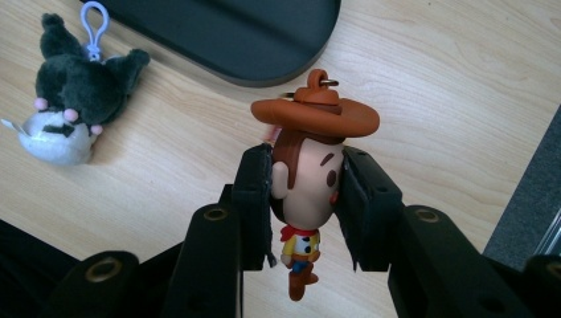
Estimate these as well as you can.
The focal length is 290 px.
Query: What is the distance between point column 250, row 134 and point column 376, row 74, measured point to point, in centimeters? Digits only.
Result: 13.6
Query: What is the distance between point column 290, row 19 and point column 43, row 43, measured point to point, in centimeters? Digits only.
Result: 22.4
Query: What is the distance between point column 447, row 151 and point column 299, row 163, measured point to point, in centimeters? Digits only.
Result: 24.5
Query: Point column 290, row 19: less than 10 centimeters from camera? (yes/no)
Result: no
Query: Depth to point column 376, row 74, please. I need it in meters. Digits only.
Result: 0.280
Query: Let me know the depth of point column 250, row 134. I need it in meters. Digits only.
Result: 0.284
